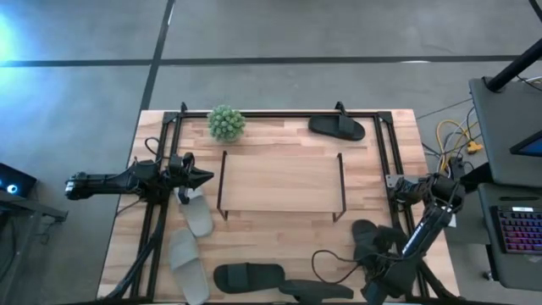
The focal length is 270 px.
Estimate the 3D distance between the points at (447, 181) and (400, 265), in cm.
23.1
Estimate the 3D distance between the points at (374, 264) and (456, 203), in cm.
27.7
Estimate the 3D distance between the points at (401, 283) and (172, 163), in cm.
68.9
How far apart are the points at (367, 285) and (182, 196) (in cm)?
57.7
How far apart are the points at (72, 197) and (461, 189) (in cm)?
115.4
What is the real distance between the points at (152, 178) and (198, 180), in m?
0.137
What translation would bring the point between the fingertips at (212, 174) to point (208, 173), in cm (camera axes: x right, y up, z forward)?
-1.3, 0.6, -0.4
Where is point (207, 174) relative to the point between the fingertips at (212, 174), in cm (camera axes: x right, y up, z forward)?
-1.9, 0.3, -0.3
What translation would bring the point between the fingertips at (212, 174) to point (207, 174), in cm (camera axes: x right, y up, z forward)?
-1.7, 0.1, -1.0
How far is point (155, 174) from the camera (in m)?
0.802
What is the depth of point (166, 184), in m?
0.852
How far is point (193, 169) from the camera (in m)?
0.871
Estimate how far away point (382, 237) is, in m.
0.816
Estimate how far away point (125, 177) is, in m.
0.856
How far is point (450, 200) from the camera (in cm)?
64.8
